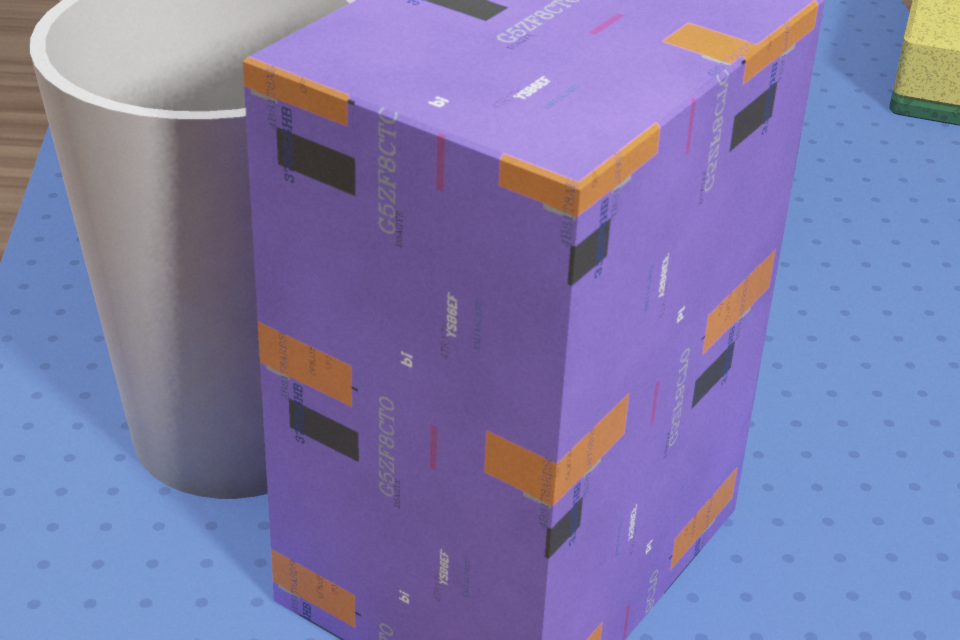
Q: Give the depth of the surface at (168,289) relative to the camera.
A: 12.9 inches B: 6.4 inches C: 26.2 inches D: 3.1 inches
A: A
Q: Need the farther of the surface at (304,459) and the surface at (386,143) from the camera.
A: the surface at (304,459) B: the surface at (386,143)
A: A
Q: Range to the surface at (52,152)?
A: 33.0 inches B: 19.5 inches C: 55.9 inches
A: B
